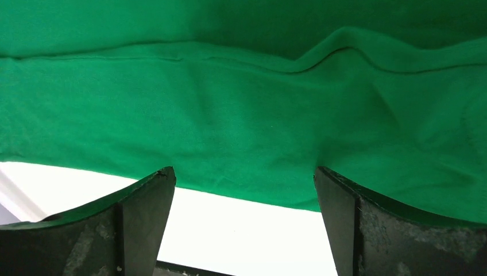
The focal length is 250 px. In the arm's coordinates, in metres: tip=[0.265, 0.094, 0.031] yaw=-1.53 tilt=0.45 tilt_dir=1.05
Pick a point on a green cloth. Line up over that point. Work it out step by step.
Green cloth: at (240, 91)
Where the gripper would land: (259, 146)
Error right in the picture ≈ -0.014 m
Error up in the picture ≈ 0.037 m
Picture right, in the arm's axes = (cos(yaw), sin(yaw)) = (cos(-1.53), sin(-1.53)) = (0.041, -0.999)
Picture up, in the arm's axes = (-sin(yaw), cos(yaw)) = (0.999, 0.041)
Move = error right × picture right + error up × picture up = -0.014 × (0.041, -0.999) + 0.037 × (0.999, 0.041) = (0.036, 0.016) m
Target = tip + move = (0.265, 0.094) + (0.036, 0.016) = (0.301, 0.110) m
Length of the move = √(0.036² + 0.016²) = 0.039 m
Lined up to begin with (within 0.02 m)? 0.039 ≥ 0.02, so no
